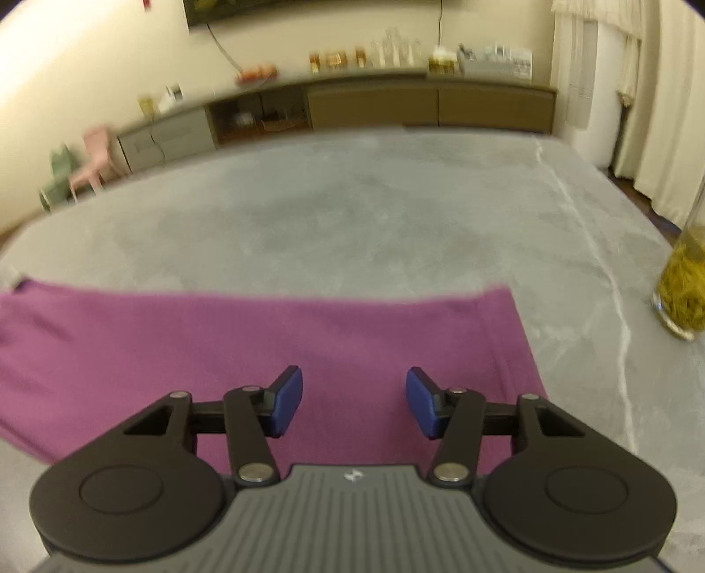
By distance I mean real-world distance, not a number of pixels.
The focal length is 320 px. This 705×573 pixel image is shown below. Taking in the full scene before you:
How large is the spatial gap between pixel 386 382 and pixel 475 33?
192.0cm

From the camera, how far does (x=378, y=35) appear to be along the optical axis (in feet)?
4.240

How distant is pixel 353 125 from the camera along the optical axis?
1344 millimetres

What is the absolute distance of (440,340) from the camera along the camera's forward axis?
0.192 metres

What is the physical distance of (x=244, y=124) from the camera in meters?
1.478

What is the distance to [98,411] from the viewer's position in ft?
0.552

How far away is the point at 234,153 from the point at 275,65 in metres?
1.411

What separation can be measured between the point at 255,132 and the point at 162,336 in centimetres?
152.4

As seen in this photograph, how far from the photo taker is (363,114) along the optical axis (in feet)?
4.276

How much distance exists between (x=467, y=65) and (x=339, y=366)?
1.734 metres

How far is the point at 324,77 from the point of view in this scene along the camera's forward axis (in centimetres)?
121.8

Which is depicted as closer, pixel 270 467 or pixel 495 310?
pixel 270 467

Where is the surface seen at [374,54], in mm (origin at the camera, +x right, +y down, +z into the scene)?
(116, -1255, 1335)

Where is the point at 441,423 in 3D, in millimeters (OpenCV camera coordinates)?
(27, 37, 92)

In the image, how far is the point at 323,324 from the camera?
21.0 cm

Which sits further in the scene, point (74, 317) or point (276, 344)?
point (74, 317)

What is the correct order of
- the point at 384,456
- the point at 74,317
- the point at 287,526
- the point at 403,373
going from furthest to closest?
the point at 74,317
the point at 403,373
the point at 384,456
the point at 287,526

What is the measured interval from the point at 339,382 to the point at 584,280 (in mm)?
212

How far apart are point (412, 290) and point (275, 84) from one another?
1482mm

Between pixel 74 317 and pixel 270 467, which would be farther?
pixel 74 317

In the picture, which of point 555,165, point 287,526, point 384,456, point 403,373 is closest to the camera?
point 287,526

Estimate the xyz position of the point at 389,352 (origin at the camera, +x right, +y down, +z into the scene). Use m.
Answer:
(0.022, 0.030, 0.190)

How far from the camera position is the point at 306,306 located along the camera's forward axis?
8.80 inches
